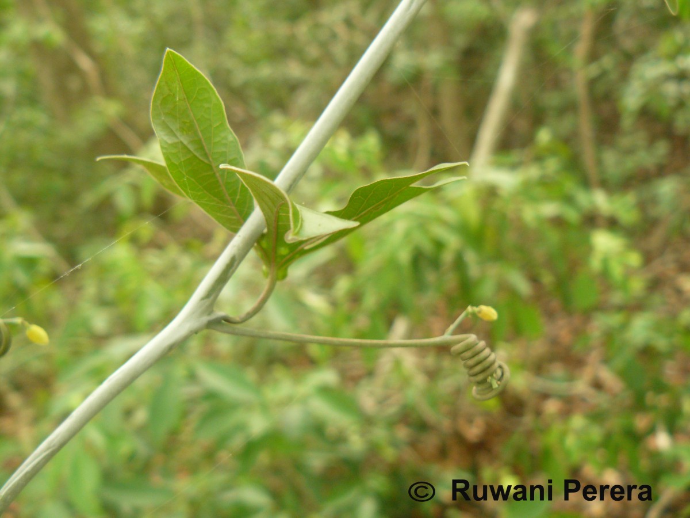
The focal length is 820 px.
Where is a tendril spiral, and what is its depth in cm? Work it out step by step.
Pixel: (482, 367)
Edges: (464, 339), (498, 393)
Size in pixels = √((498 - 464)² + (393 - 339)²) = 64 px
Real size ≈ 1.7 cm
Depth = focal length × real size / size in pixels = 820 × 1.7 / 64 = 21.8 cm
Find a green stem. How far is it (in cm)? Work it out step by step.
Pixel: (339, 341)
Edges: (207, 326), (466, 338)
Size in pixels = √((466 - 207)² + (338 - 326)²) = 259 px
Real size ≈ 6.6 cm
Depth = focal length × real size / size in pixels = 820 × 6.6 / 259 = 20.9 cm
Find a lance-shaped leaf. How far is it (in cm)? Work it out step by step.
Pixel: (366, 208)
Edges: (276, 259), (464, 162)
Size in pixels = √((464 - 276)² + (259 - 162)²) = 212 px
Real size ≈ 5.4 cm
Depth = focal length × real size / size in pixels = 820 × 5.4 / 212 = 20.9 cm
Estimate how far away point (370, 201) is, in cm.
21.0
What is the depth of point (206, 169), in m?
0.218
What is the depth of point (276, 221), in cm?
20.7
